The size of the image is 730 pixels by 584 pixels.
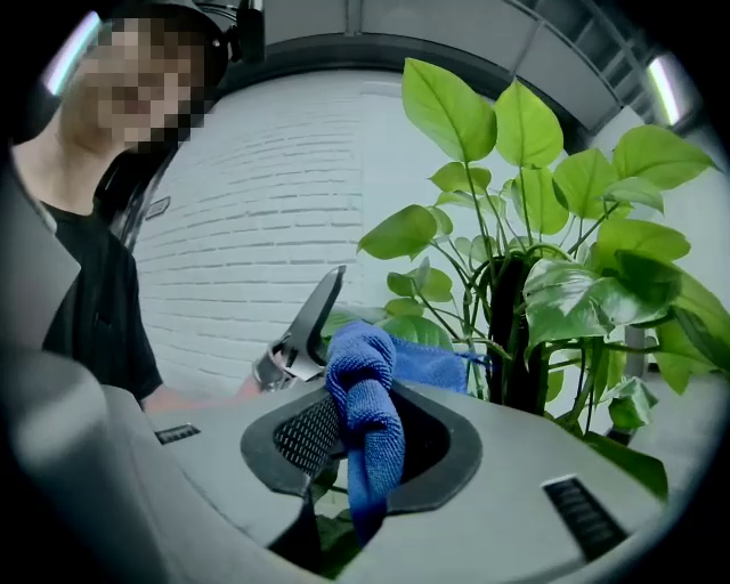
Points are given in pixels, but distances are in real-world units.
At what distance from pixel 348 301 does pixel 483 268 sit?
380mm

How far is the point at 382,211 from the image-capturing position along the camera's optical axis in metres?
0.58

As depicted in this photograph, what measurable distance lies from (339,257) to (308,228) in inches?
6.17

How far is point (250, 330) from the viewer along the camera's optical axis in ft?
1.66

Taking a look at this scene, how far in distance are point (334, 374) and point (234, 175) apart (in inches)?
39.21

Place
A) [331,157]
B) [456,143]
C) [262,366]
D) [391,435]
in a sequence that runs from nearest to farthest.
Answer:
1. [391,435]
2. [262,366]
3. [456,143]
4. [331,157]

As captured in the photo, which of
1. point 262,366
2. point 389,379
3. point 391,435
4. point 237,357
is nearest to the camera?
point 391,435

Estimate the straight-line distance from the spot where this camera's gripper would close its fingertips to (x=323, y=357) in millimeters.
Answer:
70

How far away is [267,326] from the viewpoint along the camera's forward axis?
511 mm

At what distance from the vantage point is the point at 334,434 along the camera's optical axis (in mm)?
82

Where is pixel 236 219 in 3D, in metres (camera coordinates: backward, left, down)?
(-0.565, 0.518, -0.294)

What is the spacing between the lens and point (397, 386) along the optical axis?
0.285ft

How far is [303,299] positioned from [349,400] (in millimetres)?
488

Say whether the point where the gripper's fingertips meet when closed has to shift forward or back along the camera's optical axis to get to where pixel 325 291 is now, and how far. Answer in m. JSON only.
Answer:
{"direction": "forward", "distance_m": 0.048}

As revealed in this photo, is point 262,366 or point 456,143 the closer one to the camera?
point 262,366

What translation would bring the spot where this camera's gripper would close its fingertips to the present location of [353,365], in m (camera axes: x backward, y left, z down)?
(0.024, 0.000, -0.017)

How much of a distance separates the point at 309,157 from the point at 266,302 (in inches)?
24.87

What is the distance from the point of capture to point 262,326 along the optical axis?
0.51m

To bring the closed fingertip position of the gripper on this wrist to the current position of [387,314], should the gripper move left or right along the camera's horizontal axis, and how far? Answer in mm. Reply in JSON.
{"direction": "right", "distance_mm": 51}

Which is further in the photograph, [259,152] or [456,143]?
[259,152]

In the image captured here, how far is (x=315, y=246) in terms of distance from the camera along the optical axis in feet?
1.82

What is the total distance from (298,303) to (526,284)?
0.55 meters

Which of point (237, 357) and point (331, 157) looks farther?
point (331, 157)

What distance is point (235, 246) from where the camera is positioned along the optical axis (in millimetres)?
548

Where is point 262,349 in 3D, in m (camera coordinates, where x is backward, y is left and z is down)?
(-0.501, 0.338, 0.185)

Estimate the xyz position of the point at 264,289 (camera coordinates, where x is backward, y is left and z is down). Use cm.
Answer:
(-52.8, 34.2, -1.3)

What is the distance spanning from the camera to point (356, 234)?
0.56 m
